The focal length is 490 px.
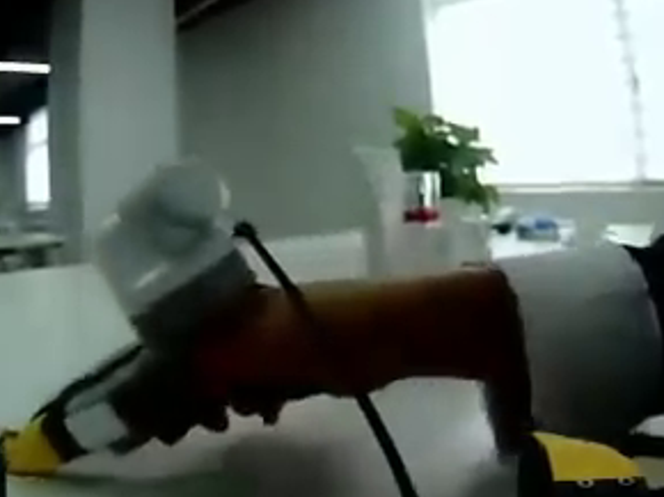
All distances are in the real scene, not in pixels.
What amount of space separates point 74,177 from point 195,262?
2920 millimetres

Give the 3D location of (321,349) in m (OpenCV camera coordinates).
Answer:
(-0.004, 0.045, 0.214)

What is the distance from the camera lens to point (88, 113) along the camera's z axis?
2607 millimetres

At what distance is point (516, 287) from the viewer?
0.21m

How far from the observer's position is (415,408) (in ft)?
1.08

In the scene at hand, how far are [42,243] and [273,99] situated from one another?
1927mm

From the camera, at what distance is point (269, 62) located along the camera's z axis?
3.42 meters

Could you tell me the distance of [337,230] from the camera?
320.5 centimetres

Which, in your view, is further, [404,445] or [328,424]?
[328,424]

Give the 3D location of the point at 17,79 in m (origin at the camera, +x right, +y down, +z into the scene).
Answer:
(-3.473, -1.905, 4.374)

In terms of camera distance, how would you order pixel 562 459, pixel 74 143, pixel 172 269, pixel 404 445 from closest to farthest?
pixel 562 459, pixel 172 269, pixel 404 445, pixel 74 143

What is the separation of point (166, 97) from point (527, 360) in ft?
10.66

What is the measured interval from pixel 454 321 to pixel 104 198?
9.572ft

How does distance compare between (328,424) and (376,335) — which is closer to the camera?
(376,335)

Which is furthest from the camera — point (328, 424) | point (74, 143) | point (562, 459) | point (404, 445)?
point (74, 143)

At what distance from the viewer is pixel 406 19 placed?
274.7cm

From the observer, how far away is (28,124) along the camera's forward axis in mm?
4399

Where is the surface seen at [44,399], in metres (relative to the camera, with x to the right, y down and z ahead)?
(-0.218, 0.122, 0.317)

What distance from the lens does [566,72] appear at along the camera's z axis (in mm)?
2281

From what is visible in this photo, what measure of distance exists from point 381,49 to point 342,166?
2.623 ft

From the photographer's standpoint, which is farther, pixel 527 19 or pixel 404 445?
pixel 527 19

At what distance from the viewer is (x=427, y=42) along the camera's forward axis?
269.7 cm

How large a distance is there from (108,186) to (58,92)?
0.81 metres
